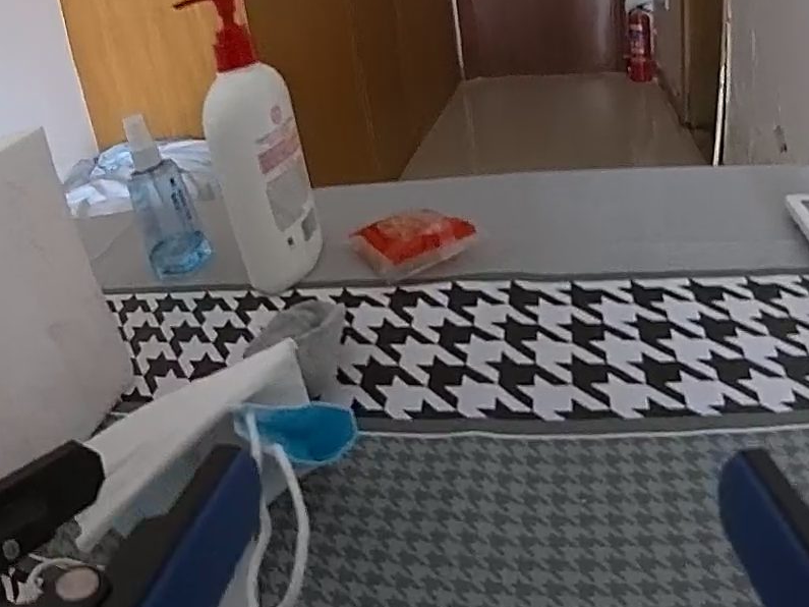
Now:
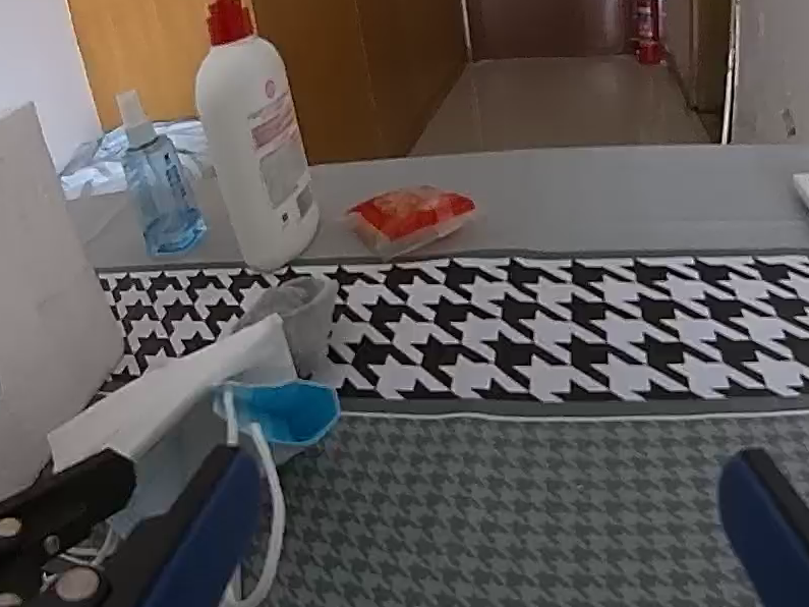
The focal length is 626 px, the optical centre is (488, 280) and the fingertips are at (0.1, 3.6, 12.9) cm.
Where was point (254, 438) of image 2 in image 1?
[278, 458]
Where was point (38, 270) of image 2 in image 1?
[50, 295]
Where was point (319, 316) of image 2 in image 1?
[328, 338]
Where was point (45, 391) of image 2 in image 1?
[57, 414]
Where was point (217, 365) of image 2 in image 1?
[234, 388]
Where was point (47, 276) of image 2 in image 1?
[59, 301]
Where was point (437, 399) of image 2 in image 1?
[443, 419]
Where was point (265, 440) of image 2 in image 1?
[288, 461]
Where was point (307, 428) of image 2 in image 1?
[325, 448]
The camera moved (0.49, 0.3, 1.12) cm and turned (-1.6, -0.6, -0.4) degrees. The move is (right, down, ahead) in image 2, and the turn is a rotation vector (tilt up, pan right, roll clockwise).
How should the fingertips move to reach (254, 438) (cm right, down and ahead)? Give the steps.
Same point in image 1: (278, 458)
Lens distortion: large, but it has little effect on this depth
Without the rotation = (278, 458) rotated by (1.6, 0.6, 0.4) degrees = (286, 437)
Parallax in x = 286 - 254 = 32 px
Pixels from centre = 286 - 488 = -202 px
Depth = (focal length × move right - pixels from centre × move ahead) / parallax = (626 × 0.49 - (-202) × 1.12) / 32 = (306.74 - (-226.24)) / 32 = 532.98 / 32 = 16.7 cm
Right of the camera ≈ -6.7 cm
Down from the camera ≈ 4.5 cm
Offset = (right, down, depth) - fingertips = (-6.7, 4.5, 16.7) - (0.1, 3.6, 12.9) = (-6.8, 0.9, 3.8) cm
Between the fingers? no
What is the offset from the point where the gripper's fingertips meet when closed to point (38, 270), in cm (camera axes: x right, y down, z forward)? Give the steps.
Same point in image 1: (50, 295)
Lens distortion: too large to triangulate
Depth ≈ 25.4 cm
Right of the camera ≈ -22.6 cm
Down from the camera ≈ -0.5 cm
Offset = (right, down, depth) - fingertips = (-22.6, -0.5, 25.4) - (0.1, 3.6, 12.9) = (-22.7, -4.1, 12.5) cm
Between the fingers? no
